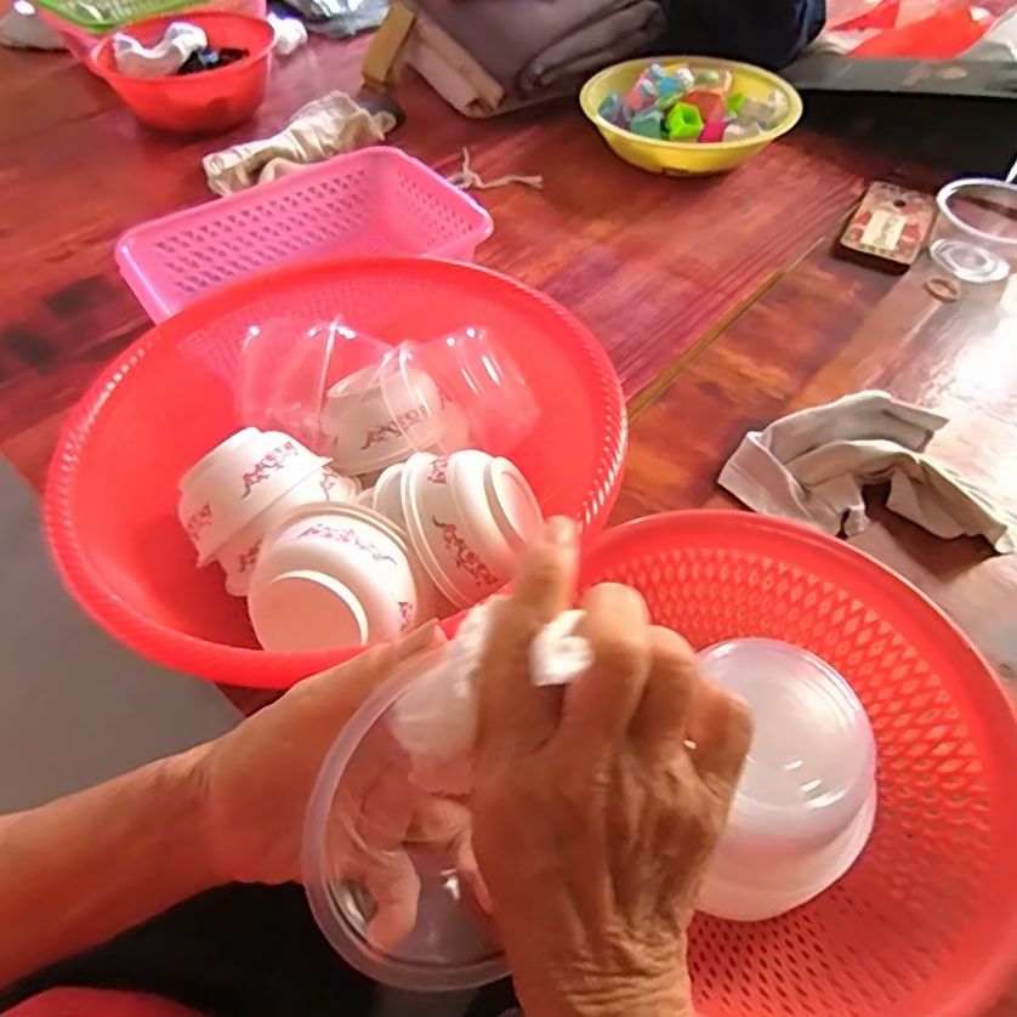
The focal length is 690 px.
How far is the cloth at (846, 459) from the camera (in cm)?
53.5
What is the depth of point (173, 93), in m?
0.897
